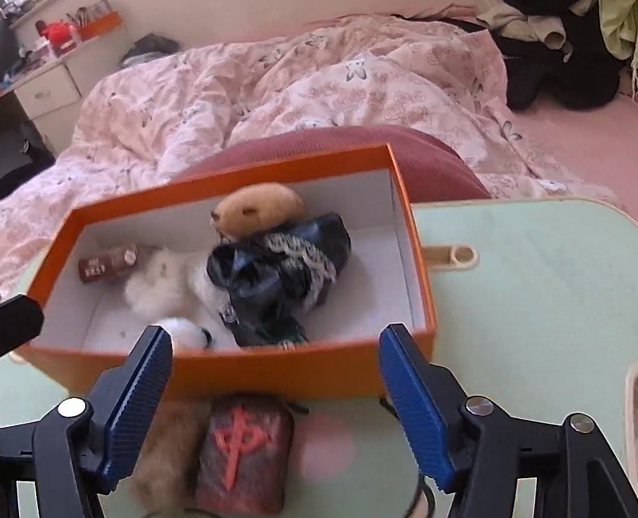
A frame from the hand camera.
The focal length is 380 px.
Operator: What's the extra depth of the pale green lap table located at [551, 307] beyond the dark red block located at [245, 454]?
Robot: 4.4 cm
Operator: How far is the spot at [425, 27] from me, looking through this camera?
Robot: 86.4 cm
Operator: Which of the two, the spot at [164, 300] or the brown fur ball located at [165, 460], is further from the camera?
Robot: the spot at [164, 300]
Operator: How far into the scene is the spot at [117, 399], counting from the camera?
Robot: 7.2 cm
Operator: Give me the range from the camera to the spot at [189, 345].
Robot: 19.7 cm
